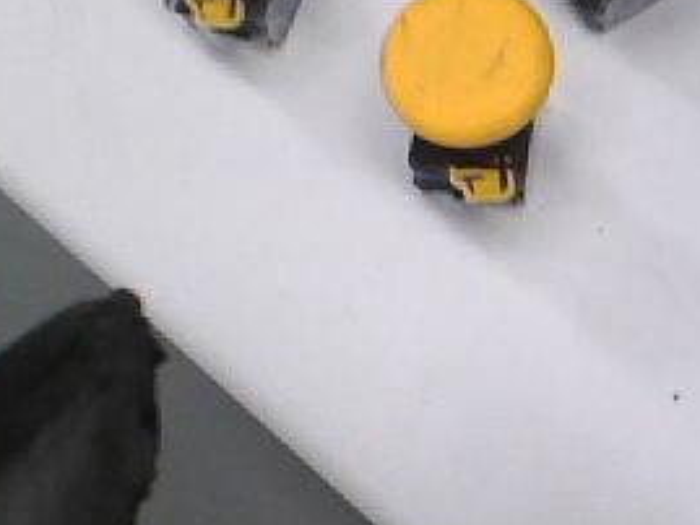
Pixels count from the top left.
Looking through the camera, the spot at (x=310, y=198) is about 34.6 cm away.
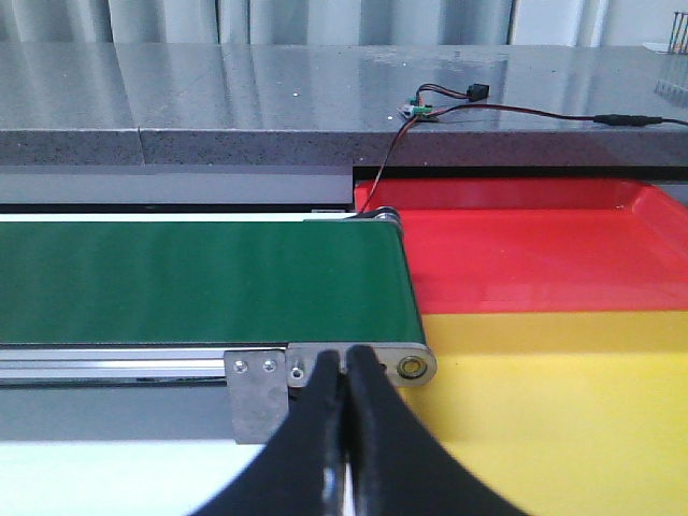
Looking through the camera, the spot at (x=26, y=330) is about 29.5 cm away.
